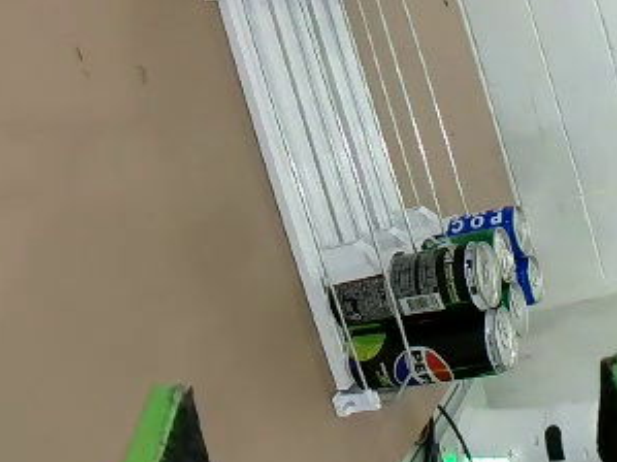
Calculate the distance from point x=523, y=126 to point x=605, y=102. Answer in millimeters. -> ~208mm
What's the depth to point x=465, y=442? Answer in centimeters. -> Maybe 114.4cm.
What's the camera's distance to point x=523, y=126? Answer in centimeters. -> About 169.6cm from the camera.
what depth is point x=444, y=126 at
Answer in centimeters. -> I'd say 98.5cm.
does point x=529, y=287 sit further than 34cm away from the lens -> yes
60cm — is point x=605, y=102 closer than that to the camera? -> no
